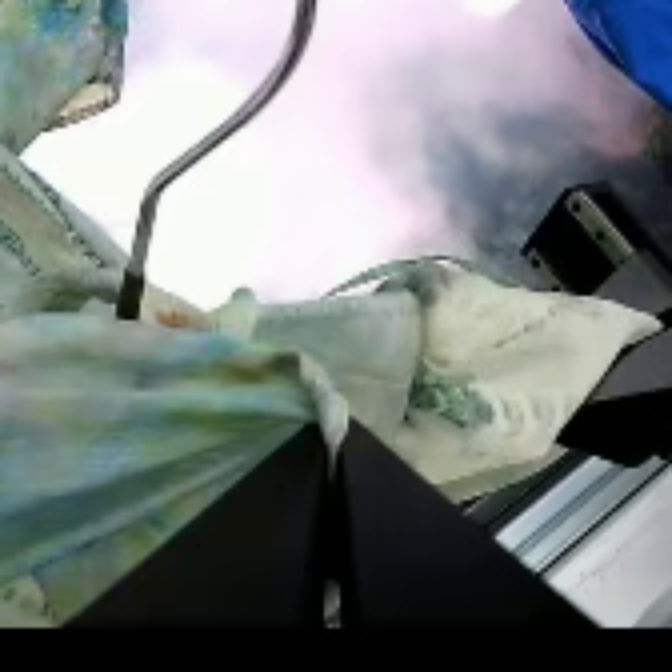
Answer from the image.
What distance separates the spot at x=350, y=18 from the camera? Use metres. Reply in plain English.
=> The depth is 0.69 m.
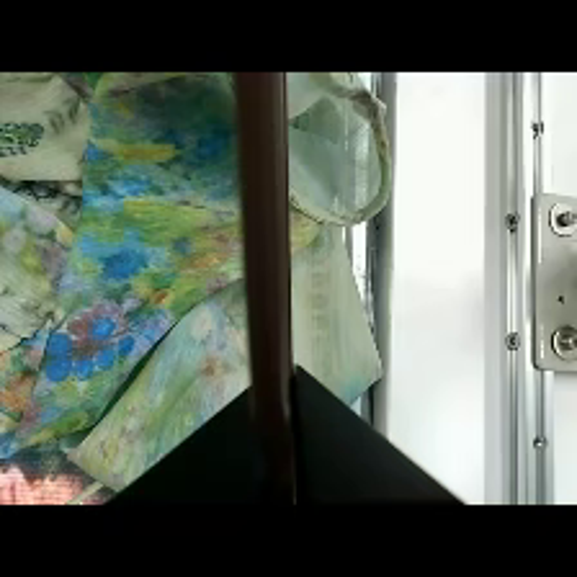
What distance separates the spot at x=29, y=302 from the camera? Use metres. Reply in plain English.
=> The depth is 0.25 m.
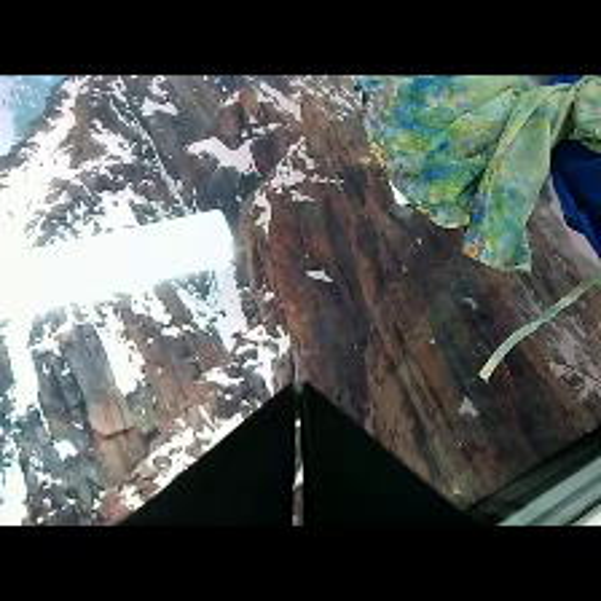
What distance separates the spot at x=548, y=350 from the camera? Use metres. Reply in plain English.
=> The depth is 0.71 m.
